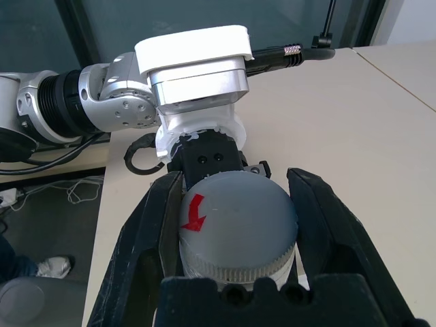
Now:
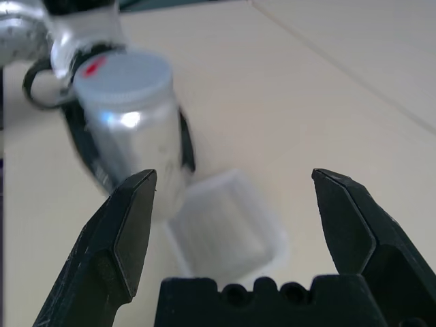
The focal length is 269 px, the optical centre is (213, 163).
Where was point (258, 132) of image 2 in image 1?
[358, 210]
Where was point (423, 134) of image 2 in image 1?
out of view
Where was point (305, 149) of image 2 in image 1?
[422, 246]
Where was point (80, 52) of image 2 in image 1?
[183, 138]
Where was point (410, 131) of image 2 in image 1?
out of view
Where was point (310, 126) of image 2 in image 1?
[429, 213]
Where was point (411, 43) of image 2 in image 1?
out of view
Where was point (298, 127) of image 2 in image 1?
[412, 212]
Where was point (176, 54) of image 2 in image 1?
[270, 101]
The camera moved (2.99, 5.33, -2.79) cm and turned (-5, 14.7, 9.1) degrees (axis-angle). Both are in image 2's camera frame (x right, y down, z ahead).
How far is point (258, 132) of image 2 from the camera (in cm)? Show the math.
Same point in image 1: (358, 210)
Lens distortion: small
Corrected for the turn = (358, 210) rotated by (5, -14.7, -9.1) degrees = (281, 167)
Disparity in y = 167 − 132 = 35 px
Pixels from centre = 167 − 163 = 4 px
Depth = (focal length × move down − pixels from centre × move ahead) ÷ disparity = (269 × 5.33 − 4 × (-2.79)) ÷ 35 = (1433.77 − (-11.16)) ÷ 35 = 1444.93 ÷ 35 = 41.3 cm
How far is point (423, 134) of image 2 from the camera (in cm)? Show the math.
Same point in image 1: out of view, so can't triangulate
Depth ≈ 41.5 cm
